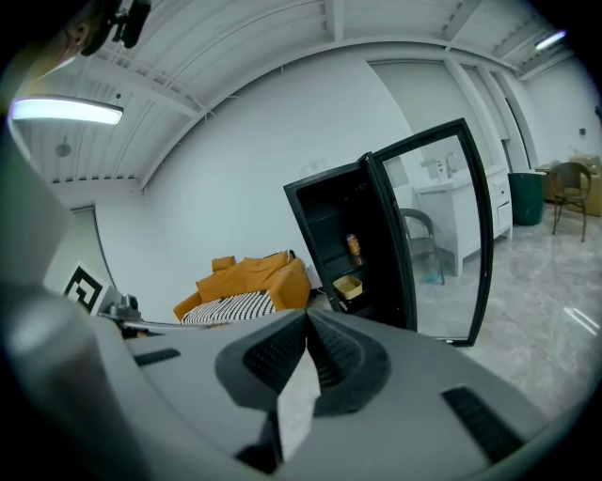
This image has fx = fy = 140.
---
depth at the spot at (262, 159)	1.4 m
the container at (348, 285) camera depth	0.7 m
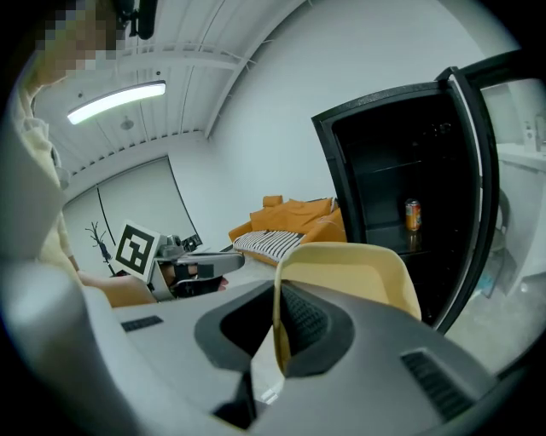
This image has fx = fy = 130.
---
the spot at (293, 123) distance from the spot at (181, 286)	1.6 m
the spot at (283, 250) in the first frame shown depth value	1.5 m
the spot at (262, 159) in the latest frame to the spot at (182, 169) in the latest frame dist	1.9 m
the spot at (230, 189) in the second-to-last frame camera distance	1.5 m
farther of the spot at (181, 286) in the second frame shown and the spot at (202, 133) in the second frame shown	the spot at (202, 133) in the second frame shown
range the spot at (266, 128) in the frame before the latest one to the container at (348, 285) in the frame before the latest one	1.7 m
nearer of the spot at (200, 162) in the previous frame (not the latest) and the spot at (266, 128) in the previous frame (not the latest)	the spot at (266, 128) in the previous frame (not the latest)
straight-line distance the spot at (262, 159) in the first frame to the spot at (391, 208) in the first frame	1.4 m
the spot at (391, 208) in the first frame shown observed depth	0.5 m
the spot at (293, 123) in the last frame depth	1.2 m
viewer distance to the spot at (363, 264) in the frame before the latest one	0.8 m
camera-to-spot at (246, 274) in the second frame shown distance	1.6 m
